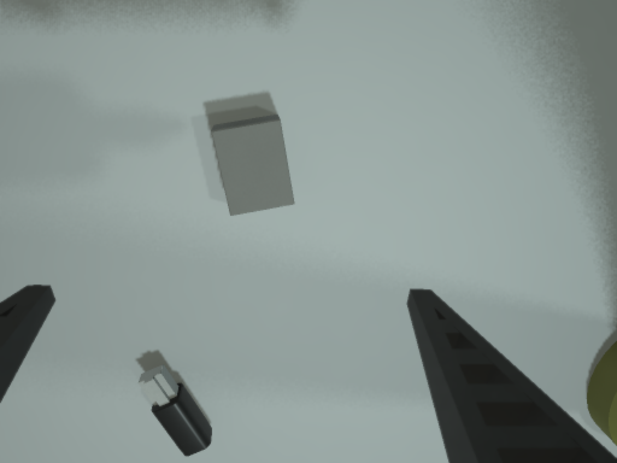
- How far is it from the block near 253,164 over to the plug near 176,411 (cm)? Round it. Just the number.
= 12
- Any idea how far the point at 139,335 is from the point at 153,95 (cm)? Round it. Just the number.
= 11
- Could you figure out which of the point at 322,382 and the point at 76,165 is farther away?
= point at 322,382
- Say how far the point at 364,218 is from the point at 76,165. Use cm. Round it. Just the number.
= 12
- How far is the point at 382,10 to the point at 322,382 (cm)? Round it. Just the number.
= 17
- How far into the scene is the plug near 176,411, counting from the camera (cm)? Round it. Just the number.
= 21
